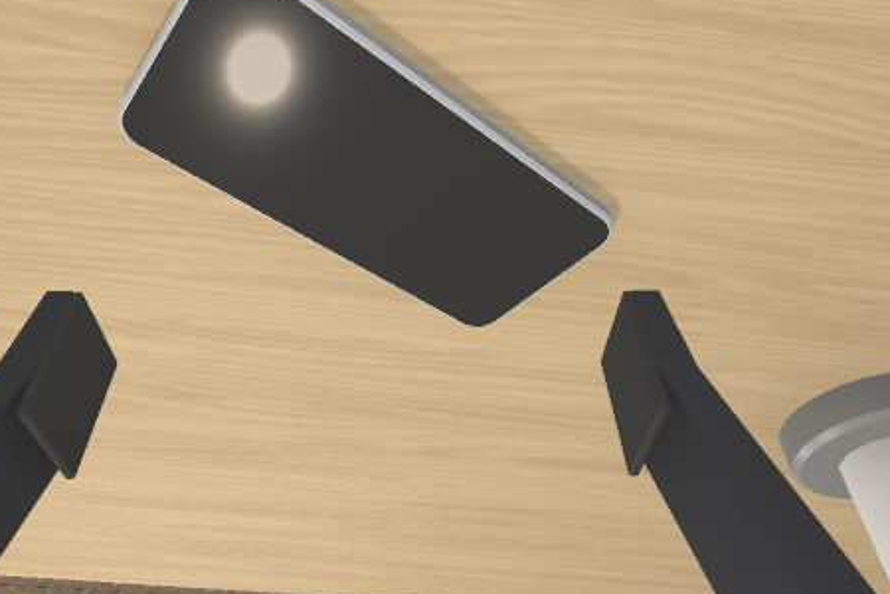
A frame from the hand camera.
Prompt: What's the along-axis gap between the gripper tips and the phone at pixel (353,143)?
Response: 10 centimetres

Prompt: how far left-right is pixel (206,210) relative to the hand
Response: 6 centimetres left

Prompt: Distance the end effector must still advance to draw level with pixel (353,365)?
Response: 10 centimetres

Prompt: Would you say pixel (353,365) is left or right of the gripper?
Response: left

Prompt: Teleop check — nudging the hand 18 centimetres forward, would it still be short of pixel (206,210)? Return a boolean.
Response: false

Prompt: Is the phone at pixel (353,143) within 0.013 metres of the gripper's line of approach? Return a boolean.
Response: false

